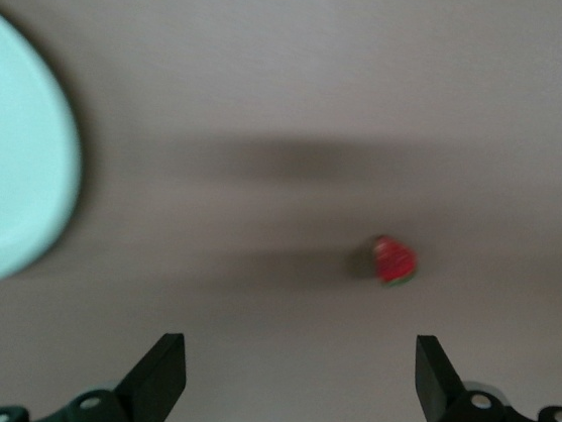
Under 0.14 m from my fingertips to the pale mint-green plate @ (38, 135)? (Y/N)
N

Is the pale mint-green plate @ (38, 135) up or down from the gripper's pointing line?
up

